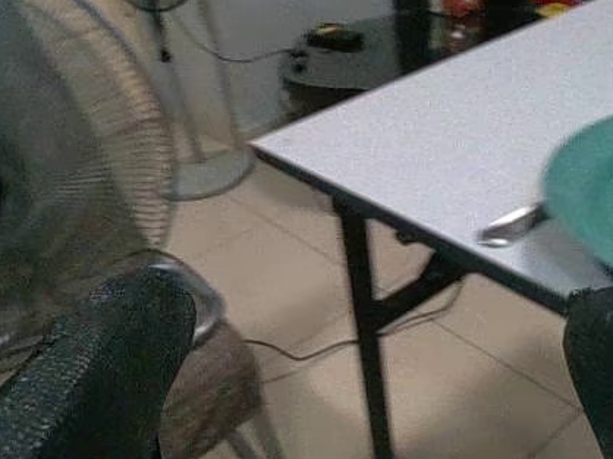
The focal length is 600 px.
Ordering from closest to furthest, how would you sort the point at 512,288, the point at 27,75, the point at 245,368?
1. the point at 512,288
2. the point at 27,75
3. the point at 245,368

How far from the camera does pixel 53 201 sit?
599mm

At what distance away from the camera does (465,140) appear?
1.531 ft

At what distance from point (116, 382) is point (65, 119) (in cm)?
57.1

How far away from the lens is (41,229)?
1.980 ft

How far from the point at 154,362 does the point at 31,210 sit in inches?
22.13

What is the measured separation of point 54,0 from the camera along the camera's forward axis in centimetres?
56.8

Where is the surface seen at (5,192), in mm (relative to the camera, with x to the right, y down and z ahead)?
(-283, -34, 571)

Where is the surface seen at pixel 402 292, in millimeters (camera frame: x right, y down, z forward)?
(105, 69, 648)

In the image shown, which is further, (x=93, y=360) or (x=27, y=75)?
(x=27, y=75)

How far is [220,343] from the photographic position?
0.714 meters

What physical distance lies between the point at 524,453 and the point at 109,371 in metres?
0.969

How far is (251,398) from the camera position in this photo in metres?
0.729

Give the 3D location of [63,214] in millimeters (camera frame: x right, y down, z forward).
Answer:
(-244, -14, 610)

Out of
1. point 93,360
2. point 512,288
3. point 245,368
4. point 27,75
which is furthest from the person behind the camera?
point 245,368

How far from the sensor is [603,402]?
84mm

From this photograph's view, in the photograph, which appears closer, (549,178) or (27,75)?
(549,178)

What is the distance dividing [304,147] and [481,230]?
21.0 cm

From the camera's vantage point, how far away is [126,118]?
61.5 cm

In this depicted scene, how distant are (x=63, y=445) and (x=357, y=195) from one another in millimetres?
372

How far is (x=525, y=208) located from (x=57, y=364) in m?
0.317

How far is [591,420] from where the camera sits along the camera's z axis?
3.47 inches

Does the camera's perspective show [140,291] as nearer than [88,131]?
Yes
